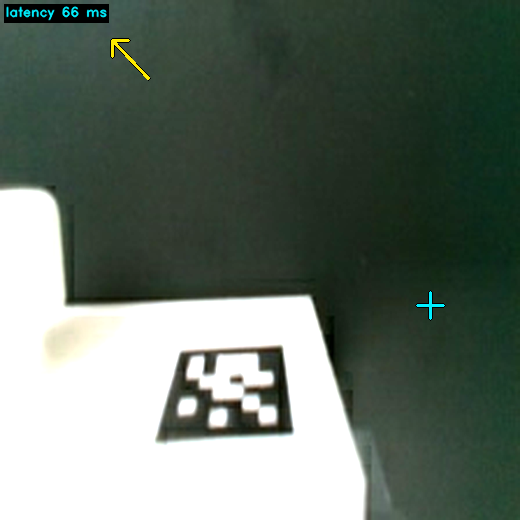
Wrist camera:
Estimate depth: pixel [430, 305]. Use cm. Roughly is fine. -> I'd say 9cm.
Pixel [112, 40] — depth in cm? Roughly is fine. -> About 8cm from the camera.
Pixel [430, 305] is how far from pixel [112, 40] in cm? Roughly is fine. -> Approximately 8cm.
